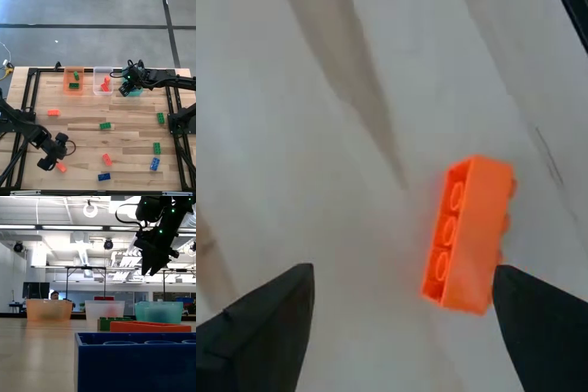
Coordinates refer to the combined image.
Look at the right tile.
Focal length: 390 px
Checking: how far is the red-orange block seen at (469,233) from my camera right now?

roughly 15.3 cm

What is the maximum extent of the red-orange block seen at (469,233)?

roughly 6.2 cm

